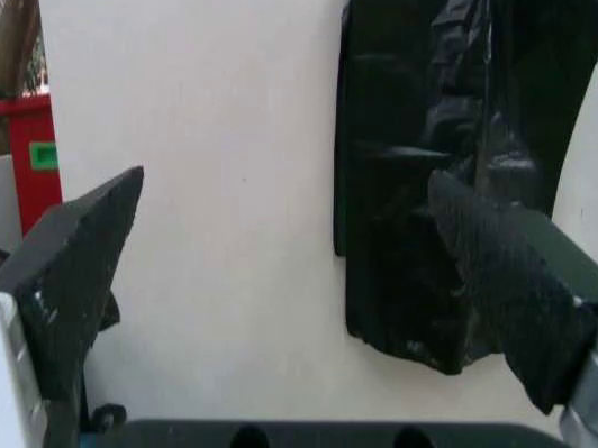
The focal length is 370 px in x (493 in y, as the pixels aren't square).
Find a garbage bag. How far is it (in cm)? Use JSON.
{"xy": [478, 26], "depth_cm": 43.7}
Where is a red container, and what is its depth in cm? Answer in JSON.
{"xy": [28, 113], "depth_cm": 66.7}
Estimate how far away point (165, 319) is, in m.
0.577
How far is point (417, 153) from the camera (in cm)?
48.4
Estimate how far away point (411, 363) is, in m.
0.584
